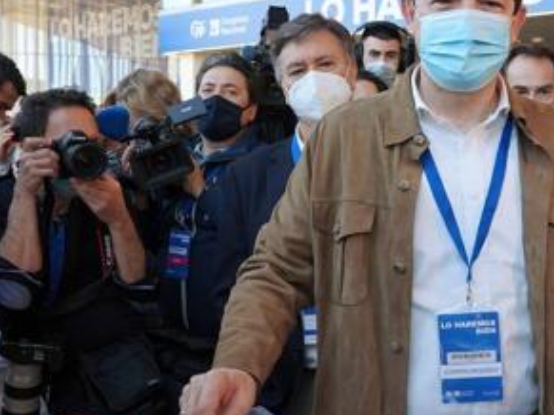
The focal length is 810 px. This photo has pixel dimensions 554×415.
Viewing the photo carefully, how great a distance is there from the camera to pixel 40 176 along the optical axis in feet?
6.88

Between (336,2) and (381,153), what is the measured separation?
1107cm

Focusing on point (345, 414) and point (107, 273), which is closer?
point (345, 414)

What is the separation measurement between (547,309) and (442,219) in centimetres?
23

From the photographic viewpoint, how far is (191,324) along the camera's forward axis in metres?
2.14

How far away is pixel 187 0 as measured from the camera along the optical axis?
47.7ft

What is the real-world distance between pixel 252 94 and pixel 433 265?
4.32ft

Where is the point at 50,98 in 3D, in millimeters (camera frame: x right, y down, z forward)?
(-646, -315, 2395)

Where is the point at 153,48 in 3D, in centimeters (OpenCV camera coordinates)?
(-297, -386, 1999)

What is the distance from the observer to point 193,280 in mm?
2096

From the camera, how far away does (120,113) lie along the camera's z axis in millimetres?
2441

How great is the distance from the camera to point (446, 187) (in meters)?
1.41

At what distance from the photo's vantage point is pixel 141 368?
2102mm

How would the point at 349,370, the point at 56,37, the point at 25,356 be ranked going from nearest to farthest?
the point at 349,370 < the point at 25,356 < the point at 56,37

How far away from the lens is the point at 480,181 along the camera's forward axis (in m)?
1.40

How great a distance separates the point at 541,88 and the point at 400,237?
182 centimetres

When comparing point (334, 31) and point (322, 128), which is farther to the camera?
point (334, 31)

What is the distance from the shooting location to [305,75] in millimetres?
2126

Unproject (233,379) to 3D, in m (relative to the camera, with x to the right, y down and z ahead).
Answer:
(-0.06, 0.25, 1.19)

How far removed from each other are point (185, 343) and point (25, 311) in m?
0.41

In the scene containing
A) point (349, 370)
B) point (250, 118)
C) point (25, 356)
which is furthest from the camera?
point (250, 118)

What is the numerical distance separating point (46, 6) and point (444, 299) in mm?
26037

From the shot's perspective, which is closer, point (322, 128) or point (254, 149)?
point (322, 128)
